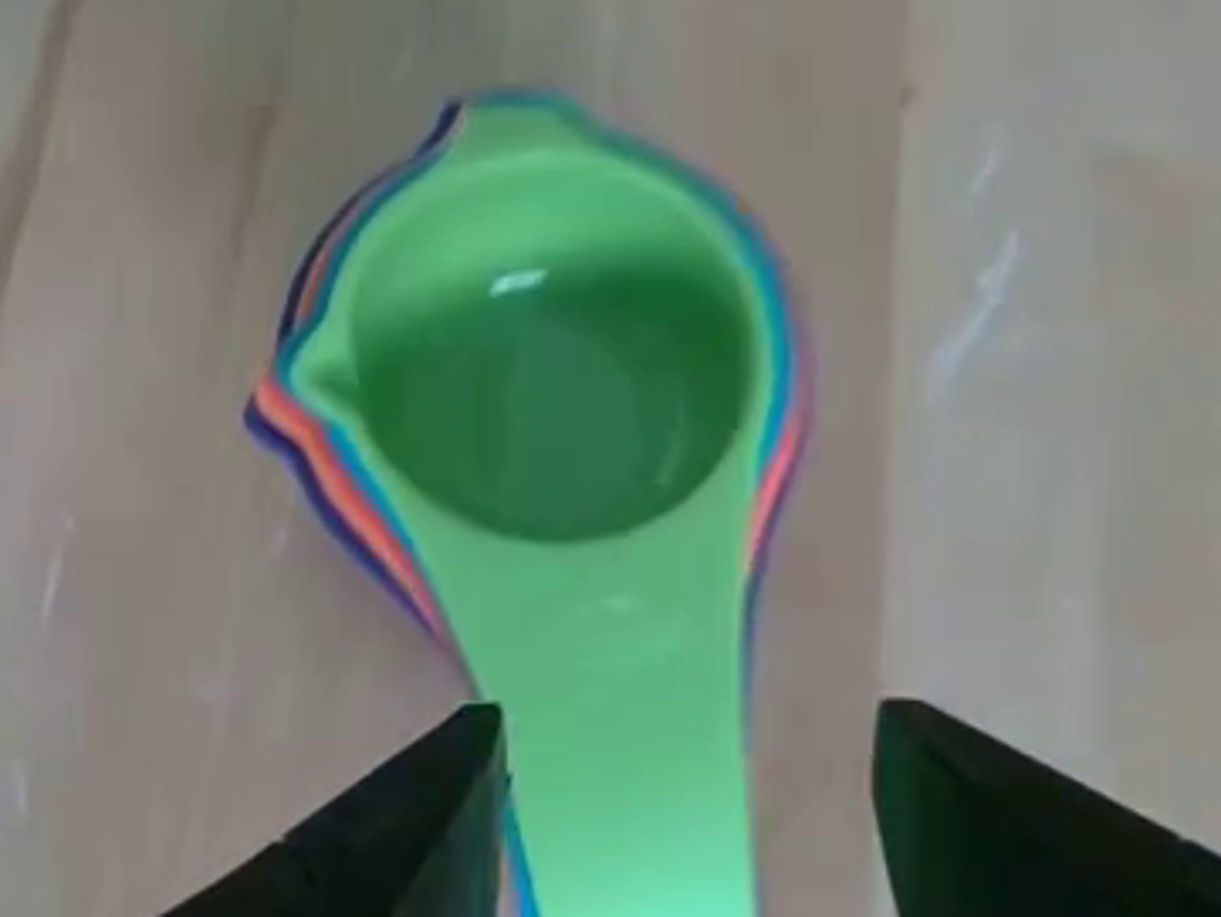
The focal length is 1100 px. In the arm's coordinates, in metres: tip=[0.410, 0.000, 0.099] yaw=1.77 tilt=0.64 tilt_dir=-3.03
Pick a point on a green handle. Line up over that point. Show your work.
Green handle: pixel (644, 857)
Spot straight below the gripper: (638, 777)
Gap right in the picture ≈ 0.001 m
Gap up in the picture ≈ -0.010 m
Picture right, in the arm's axes = (cos(yaw), sin(yaw)) = (cos(1.77), sin(1.77)) = (-0.198, 0.980)
Picture up, in the arm's axes = (-sin(yaw), cos(yaw)) = (-0.980, -0.198)
Move = gap right * picture right + gap up * picture up = 0.001 * (-0.198, 0.980) + (-0.010) * (-0.980, -0.198) = (0.010, 0.003) m
New position = tip + move = (0.410, 0.000) + (0.010, 0.003) = (0.420, 0.003) m
Length of the move = sqrt(0.010^2 + 0.003^2) = 0.010 m
Already lined up (within 0.02 m)? 0.010 < 0.02, so yes
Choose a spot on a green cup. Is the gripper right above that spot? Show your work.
Green cup: pixel (542, 384)
Spot straight below the gripper: (638, 777)
Gap right in the picture ≈ -0.013 m
Gap up in the picture ≈ 0.065 m
Picture right, in the arm's axes = (cos(yaw), sin(yaw)) = (cos(1.77), sin(1.77)) = (-0.198, 0.980)
Picture up, in the arm's axes = (-sin(yaw), cos(yaw)) = (-0.980, -0.198)
Move = gap right * picture right + gap up * picture up = -0.013 * (-0.198, 0.980) + 0.065 * (-0.980, -0.198) = (-0.061, -0.026) m
New position = tip + move = (0.410, 0.000) + (-0.061, -0.026) = (0.349, -0.026) m
Length of the move = sqrt((-0.061)^2 + (-0.026)^2) = 0.066 m
Lined up (within 0.02 m)? 0.066 >= 0.02, so no
